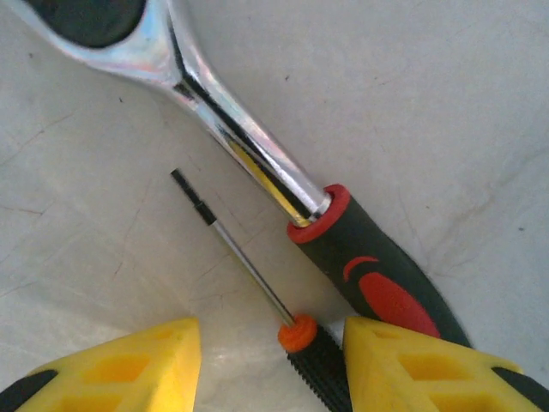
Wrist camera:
I want to know how far the spot at pixel column 100, row 82 is from the camera.
=> Approx. 7.4cm
how far between the small screwdriver seen at column 300, row 335 and the spot at pixel column 470, row 152
=> Approx. 6.8cm
From this vantage point, how far off is the spot at pixel column 237, row 162?
=> Approx. 8.1cm
Is the separation between the spot at pixel column 172, row 123 and the camera under 16cm? Reply YES or NO.
=> YES
does the spot at pixel column 470, row 152 exceed 5cm in distance from the camera
Reply YES or NO.
=> YES
Estimate the distance from the camera to the small screwdriver seen at column 300, row 335.
=> Approx. 8.8cm
How far into the scene is the spot at pixel column 153, row 166, counting from the camera?
=> Approx. 8.0cm
